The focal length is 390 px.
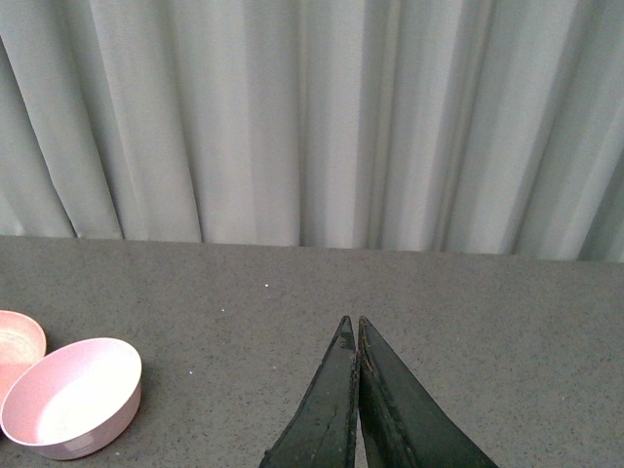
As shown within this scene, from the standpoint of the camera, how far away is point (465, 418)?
0.397 meters

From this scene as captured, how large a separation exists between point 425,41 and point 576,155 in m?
0.294

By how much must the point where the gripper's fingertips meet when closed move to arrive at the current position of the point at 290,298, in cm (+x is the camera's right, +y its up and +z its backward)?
(-4.0, -6.4, -45.7)

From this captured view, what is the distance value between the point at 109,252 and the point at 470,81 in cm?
64.1

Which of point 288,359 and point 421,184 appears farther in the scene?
point 421,184

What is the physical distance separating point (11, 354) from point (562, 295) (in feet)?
2.418

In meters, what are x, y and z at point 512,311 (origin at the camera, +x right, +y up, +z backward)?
(0.279, -0.102, -0.538)

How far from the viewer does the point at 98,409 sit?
0.399 meters

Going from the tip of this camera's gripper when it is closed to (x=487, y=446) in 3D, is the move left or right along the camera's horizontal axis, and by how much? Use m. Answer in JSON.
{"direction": "right", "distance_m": 0.162}

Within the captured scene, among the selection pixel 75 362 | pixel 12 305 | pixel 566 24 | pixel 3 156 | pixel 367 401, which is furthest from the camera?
pixel 3 156

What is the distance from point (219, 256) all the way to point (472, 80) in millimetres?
480

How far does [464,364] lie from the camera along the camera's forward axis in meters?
0.457

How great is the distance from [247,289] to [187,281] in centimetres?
9.6

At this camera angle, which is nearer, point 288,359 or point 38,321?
point 288,359

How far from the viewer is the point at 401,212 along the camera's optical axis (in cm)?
67.3

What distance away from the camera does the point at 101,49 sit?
0.509 metres

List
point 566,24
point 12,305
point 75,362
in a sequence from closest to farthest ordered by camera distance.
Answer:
point 75,362 < point 566,24 < point 12,305

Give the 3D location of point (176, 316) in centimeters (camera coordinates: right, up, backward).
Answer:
(-18.4, -10.6, -52.6)

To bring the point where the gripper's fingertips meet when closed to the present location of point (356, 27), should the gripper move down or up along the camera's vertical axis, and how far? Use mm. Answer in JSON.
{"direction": "up", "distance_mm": 300}

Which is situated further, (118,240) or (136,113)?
(118,240)

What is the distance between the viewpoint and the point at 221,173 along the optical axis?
626 mm

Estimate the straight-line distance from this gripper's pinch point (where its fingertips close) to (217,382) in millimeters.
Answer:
379

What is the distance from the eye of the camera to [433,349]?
0.477 metres

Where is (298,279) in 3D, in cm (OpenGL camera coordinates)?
(-2.1, -6.3, -60.0)

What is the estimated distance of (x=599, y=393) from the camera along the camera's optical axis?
425 mm

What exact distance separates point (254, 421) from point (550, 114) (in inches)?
22.65

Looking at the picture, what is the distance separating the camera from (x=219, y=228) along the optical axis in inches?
27.23
